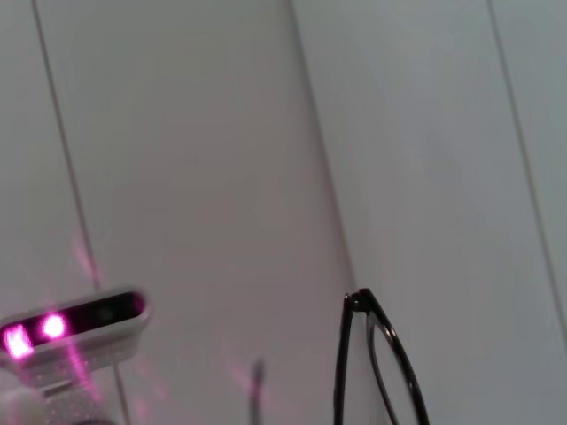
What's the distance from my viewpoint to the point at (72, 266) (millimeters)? Close to 694 mm.
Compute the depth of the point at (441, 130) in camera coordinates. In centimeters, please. The depth is 52 cm.
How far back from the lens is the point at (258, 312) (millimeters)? Roughly 760 mm from the viewpoint.
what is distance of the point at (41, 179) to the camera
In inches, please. Roughly 27 in from the viewpoint.
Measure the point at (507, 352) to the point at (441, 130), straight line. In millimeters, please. That's roughly 223 mm.
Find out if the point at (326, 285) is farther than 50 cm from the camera Yep.
